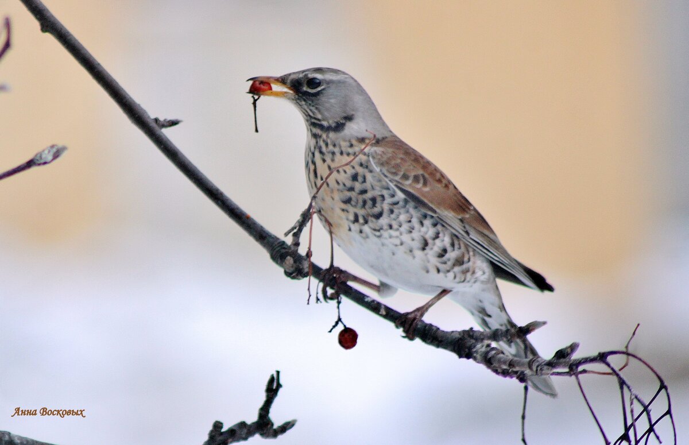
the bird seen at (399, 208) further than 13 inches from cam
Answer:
yes
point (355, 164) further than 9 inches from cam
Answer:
yes
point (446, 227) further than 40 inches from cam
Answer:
no
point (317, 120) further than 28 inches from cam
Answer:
no
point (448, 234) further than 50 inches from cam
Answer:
no
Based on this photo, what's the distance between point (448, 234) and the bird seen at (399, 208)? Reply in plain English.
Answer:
From point (448, 234) to the bird seen at (399, 208) it is 34 millimeters.
